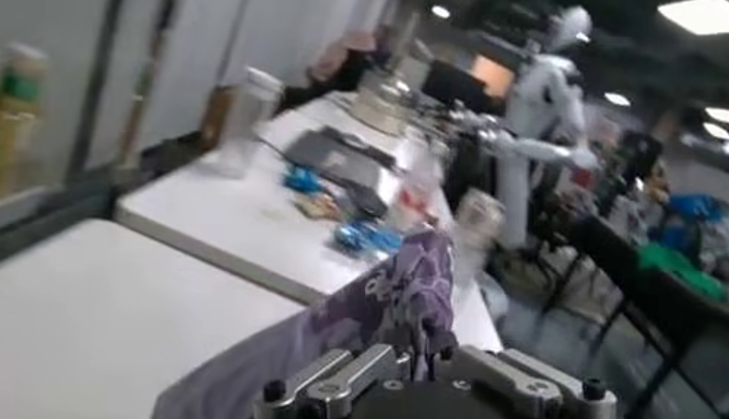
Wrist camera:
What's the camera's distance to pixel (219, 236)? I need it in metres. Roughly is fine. About 0.69 metres.
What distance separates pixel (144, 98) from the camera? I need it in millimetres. That's 692 millimetres.
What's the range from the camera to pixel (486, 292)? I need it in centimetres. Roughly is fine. 242 centimetres, roughly.
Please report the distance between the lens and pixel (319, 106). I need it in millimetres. Estimated at 2182 millimetres.
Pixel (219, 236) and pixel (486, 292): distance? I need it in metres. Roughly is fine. About 1.95 metres, straight-line.
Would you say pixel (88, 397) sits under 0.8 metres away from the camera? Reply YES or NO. YES
